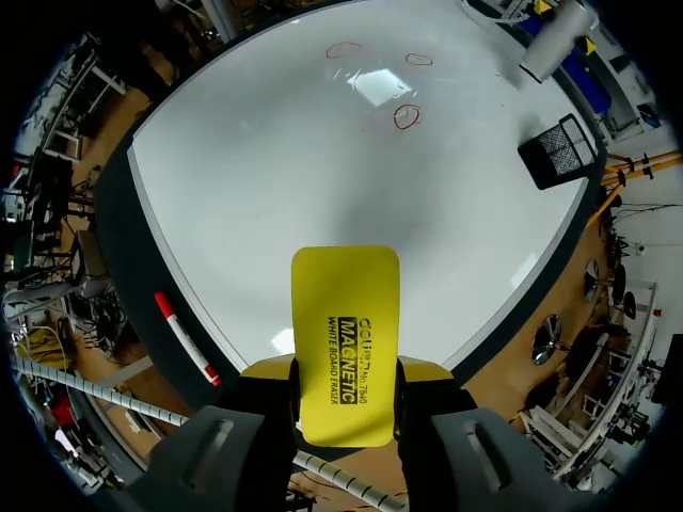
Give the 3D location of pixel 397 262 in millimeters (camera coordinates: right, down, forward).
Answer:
(20, 1, 90)

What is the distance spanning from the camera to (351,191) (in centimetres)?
22.2

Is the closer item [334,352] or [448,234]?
[334,352]

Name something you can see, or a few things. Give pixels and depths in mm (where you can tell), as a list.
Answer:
- red-capped marker [186,339]: 217 mm
- yellow eraser [344,346]: 86 mm
- black mesh holder [559,150]

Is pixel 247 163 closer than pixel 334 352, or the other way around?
pixel 334 352

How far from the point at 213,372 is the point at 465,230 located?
13.66 inches

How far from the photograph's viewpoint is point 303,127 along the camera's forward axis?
21.9cm

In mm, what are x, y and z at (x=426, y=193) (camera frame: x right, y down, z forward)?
(85, -72, 224)

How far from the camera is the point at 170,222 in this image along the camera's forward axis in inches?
8.56

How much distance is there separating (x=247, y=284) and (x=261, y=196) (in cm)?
9.4

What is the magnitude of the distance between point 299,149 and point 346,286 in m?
0.192

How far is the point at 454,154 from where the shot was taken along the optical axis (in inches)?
8.80

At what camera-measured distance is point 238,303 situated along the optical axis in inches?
8.72

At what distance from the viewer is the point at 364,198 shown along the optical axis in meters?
0.223

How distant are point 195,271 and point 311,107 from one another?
23.5 centimetres

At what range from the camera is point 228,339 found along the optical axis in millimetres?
222

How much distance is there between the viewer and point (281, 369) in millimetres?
81

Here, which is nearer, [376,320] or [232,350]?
[376,320]
